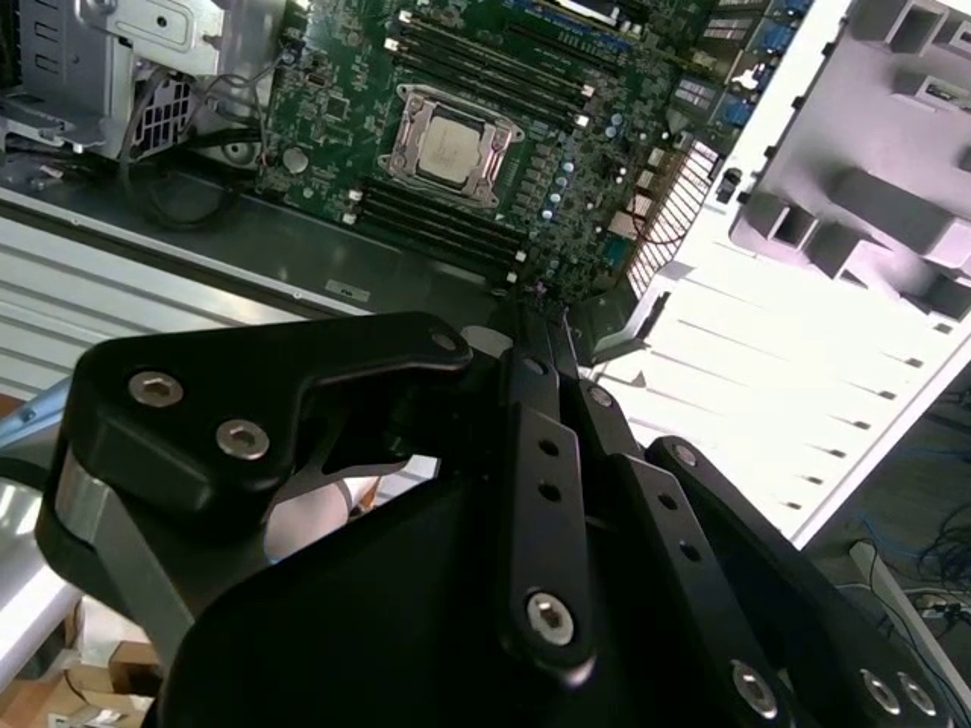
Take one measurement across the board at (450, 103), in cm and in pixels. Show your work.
True span ~ 28.6 cm
Endpoints: (283, 53), (645, 161)
Apparent span = sqrt((645 - 283)**2 + (161 - 53)**2) = 378 px
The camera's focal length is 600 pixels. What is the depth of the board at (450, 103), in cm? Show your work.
Distance = focal length * true span / apparent span = 600 * 28.6 / 378 = 45.4 cm
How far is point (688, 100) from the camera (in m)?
0.405
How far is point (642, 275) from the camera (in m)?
0.426
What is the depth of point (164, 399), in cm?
7.6
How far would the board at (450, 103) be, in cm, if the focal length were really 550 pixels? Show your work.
Distance = focal length * true span / apparent span = 550 * 28.6 / 378 = 41.6 cm
